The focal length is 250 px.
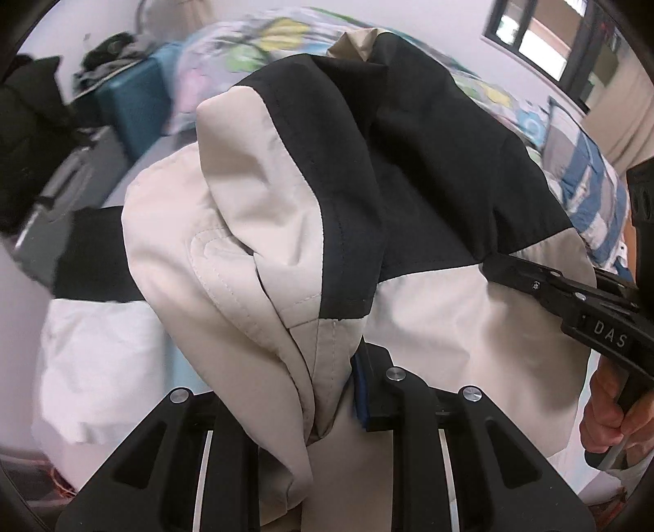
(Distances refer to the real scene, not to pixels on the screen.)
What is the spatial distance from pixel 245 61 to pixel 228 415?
28.35 inches

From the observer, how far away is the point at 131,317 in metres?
0.254

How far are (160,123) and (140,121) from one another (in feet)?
0.308

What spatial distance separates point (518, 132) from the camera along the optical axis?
483mm

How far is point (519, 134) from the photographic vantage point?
48.8 centimetres

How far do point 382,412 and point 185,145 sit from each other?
29.09 inches

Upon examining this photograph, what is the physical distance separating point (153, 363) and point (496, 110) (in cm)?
93.7

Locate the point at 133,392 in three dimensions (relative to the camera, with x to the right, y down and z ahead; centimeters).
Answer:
(-22.9, 14.6, 21.1)

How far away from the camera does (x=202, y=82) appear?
44.4 centimetres

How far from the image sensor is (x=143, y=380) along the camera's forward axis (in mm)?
231

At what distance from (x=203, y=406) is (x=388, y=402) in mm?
56

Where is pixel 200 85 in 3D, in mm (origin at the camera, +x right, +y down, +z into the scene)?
(-305, -458, 444)

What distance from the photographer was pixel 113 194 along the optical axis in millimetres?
483

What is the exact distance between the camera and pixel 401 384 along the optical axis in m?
0.068

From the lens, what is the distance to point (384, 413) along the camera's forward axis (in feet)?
0.202

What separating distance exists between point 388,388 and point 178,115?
2.231 ft

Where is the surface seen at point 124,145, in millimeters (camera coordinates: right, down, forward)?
(-584, -364, 495)

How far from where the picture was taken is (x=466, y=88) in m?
0.491
